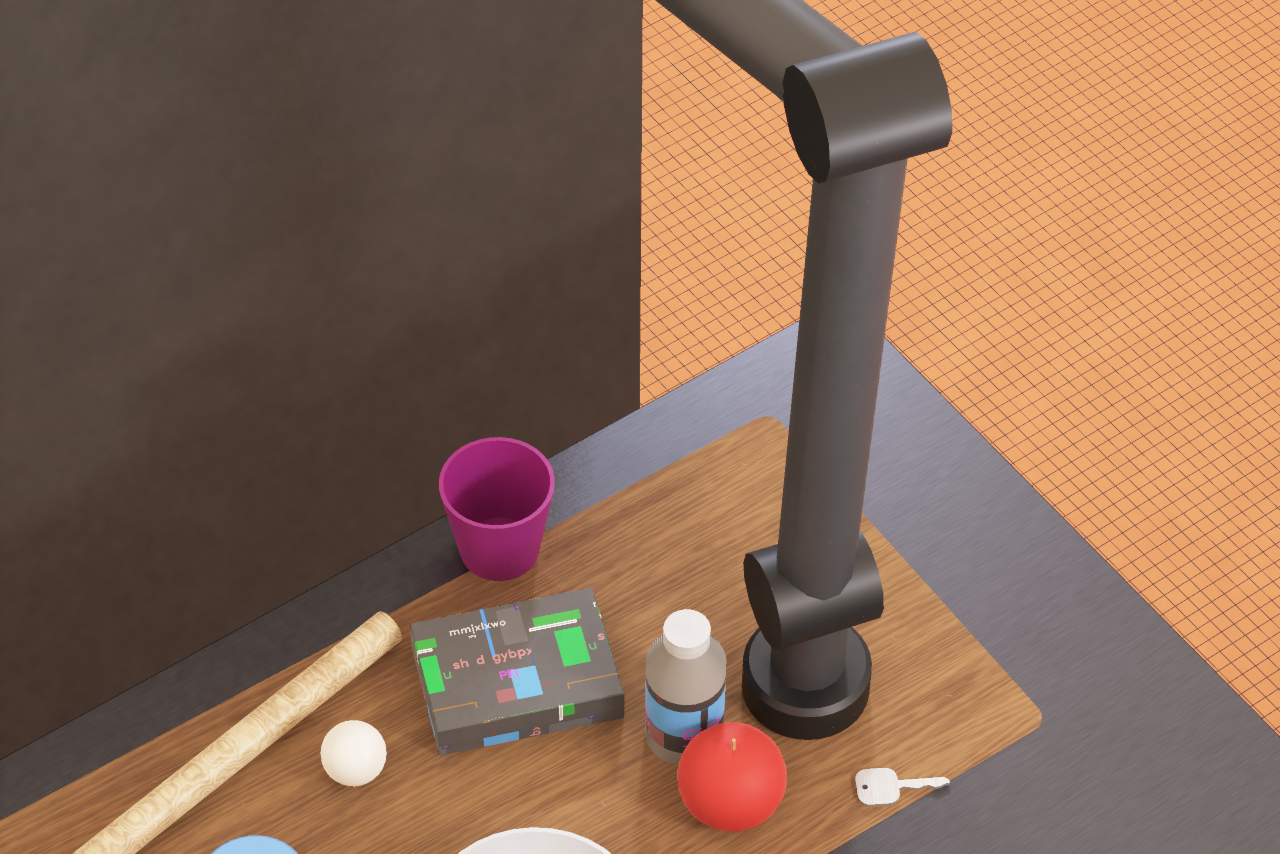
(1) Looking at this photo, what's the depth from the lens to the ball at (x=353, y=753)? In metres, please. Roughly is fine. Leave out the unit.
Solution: 2.2
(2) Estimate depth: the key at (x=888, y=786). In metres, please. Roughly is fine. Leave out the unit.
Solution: 2.2
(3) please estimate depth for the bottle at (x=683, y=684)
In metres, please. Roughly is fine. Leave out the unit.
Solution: 2.2
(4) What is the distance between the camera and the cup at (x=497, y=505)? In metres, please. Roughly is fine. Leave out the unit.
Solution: 2.4
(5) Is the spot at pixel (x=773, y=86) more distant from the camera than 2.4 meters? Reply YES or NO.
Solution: NO
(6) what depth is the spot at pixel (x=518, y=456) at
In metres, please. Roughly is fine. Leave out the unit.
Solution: 2.3
